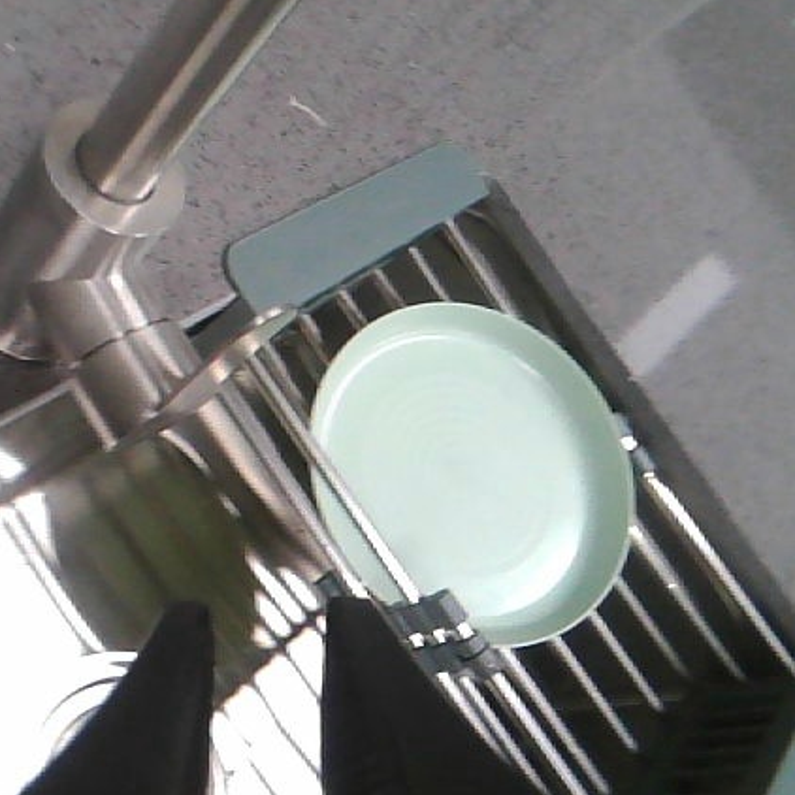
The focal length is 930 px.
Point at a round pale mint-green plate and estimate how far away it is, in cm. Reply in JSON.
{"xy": [464, 430], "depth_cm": 49.1}
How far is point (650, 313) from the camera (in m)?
0.535
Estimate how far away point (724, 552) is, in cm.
51.3
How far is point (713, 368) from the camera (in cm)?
54.8
